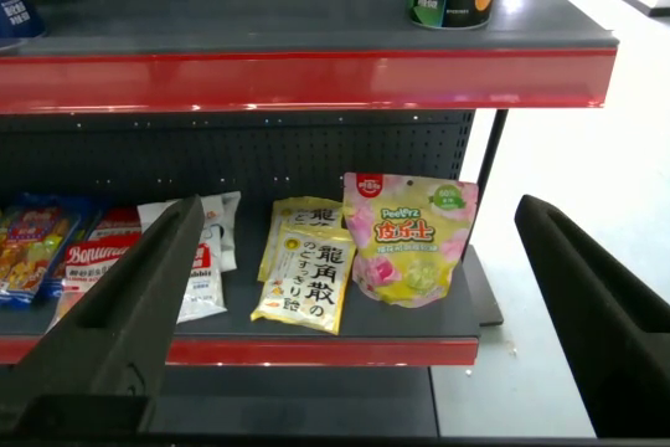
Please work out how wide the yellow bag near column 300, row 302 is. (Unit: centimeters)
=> 12.0 cm
